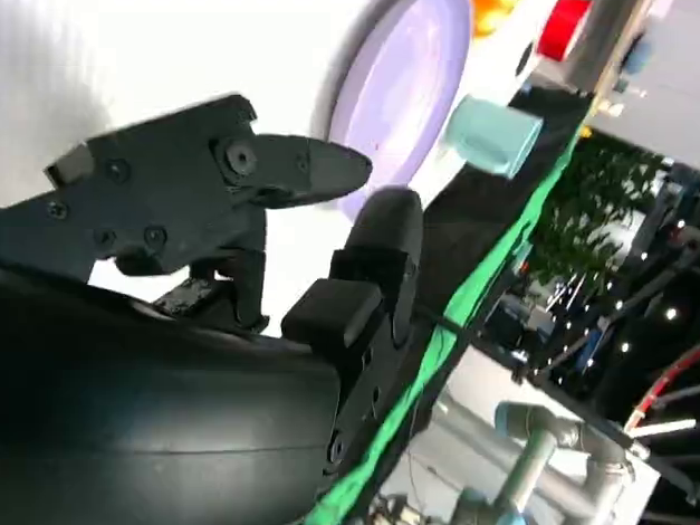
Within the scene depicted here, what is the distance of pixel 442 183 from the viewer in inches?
26.30

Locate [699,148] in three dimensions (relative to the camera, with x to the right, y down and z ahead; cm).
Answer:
(175.9, -57.7, 219.4)

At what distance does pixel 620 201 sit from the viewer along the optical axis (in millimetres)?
3772

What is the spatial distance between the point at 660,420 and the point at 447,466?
448.0 cm

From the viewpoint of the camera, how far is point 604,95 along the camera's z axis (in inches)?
79.59

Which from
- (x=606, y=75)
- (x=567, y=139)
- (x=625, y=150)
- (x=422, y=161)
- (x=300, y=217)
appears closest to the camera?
(x=300, y=217)

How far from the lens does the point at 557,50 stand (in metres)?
0.726

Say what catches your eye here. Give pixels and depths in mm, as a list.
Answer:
- mug (494, 133): 521 mm
- plate (404, 95): 385 mm

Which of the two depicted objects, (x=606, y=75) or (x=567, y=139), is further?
(x=606, y=75)

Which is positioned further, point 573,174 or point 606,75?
point 573,174

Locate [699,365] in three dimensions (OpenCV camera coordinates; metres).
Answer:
(3.605, 1.069, 4.471)

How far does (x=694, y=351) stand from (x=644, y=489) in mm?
3447

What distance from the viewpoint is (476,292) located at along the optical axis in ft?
3.483

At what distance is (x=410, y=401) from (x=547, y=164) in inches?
25.30

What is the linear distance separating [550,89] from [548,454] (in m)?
1.054

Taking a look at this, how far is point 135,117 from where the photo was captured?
0.180 metres

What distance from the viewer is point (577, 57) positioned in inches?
74.19

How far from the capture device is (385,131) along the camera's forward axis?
15.31 inches
